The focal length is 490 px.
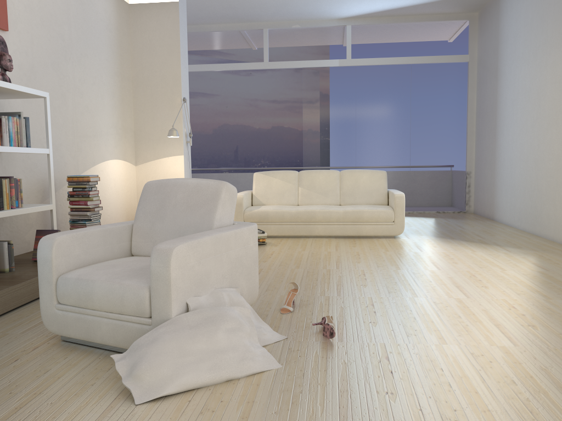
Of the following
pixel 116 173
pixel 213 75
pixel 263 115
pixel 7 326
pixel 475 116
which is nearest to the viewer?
pixel 7 326

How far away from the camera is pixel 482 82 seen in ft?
27.5

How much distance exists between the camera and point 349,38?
8.93 metres

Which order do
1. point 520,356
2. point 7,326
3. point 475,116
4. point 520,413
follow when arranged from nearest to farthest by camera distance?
point 520,413, point 520,356, point 7,326, point 475,116

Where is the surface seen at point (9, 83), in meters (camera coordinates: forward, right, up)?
(3.54, -1.98, 0.93)

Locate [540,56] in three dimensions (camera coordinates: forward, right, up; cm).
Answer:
(604, 322, 191)

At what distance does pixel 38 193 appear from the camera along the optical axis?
4655 millimetres

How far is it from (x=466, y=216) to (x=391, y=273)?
4830mm

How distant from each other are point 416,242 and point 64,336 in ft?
13.8

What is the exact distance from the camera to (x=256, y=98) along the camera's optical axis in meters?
14.7

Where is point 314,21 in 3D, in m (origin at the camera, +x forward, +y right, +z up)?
(8.97, 0.61, 3.49)

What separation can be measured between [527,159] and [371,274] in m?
3.66

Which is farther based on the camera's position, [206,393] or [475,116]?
[475,116]

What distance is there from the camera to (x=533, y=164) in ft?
20.6

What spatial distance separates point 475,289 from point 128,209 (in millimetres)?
4731

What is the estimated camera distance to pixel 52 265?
2.58 metres

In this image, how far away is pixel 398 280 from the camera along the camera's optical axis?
3897 mm

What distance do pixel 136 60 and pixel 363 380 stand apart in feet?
19.5

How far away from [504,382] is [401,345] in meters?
0.55

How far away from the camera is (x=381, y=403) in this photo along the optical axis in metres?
1.90

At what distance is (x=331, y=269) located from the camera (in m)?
4.32

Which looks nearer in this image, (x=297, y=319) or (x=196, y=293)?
(x=196, y=293)

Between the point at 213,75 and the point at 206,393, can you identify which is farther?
the point at 213,75
